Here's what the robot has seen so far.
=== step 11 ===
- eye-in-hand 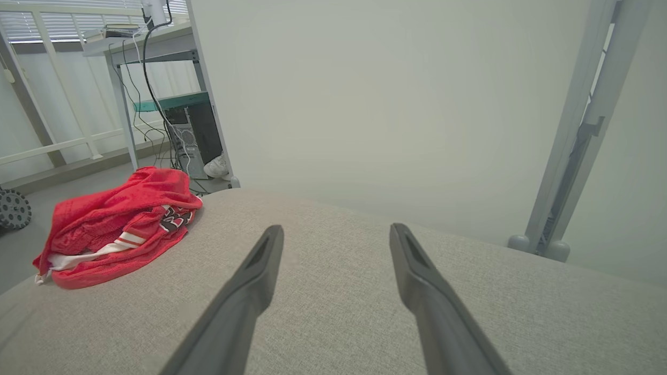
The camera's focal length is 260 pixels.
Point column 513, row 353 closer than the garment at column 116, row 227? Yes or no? yes
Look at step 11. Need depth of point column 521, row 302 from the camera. About 0.257m.
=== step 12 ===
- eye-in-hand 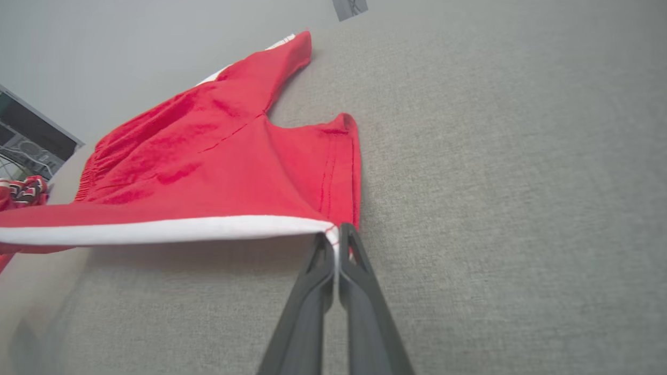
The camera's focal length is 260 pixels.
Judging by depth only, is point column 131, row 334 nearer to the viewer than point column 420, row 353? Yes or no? no
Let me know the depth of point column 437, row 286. Roughly 0.130m.
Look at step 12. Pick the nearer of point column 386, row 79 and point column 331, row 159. Point column 331, row 159, I think.
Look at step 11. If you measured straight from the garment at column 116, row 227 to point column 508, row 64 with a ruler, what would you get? 0.694m or so.
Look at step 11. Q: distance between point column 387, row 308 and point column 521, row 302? Around 0.137m, point to point.
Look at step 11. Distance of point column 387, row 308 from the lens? It's roughly 0.257m from the lens.
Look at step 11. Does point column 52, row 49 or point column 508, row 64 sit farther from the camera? I think point column 52, row 49.
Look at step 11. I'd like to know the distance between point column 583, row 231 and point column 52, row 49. That's roughly 3.047m.
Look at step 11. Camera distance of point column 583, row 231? Looks like 0.524m.
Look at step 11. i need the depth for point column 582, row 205 Around 0.512m.
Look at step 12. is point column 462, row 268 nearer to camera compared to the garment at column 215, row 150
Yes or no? yes
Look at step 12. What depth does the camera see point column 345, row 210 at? Somewhere near 0.164m.
